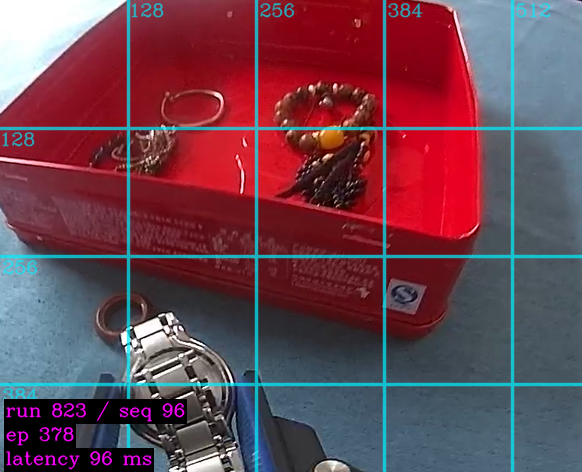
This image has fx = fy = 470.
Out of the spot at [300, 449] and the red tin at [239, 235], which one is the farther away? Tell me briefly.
The red tin at [239, 235] is farther.

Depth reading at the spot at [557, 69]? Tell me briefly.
The camera is 374 millimeters from the spot at [557, 69].

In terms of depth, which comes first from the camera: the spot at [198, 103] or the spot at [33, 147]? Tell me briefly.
The spot at [33, 147] is nearer.

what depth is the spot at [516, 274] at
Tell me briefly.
It's 228 millimeters away.

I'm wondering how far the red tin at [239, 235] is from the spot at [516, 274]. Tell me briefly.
Around 150 millimeters, point to point.

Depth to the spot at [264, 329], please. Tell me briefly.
Somewhere near 207 millimeters.

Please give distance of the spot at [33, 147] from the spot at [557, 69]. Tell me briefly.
About 445 millimeters.

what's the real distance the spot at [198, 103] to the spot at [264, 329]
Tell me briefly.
187 millimeters or so.

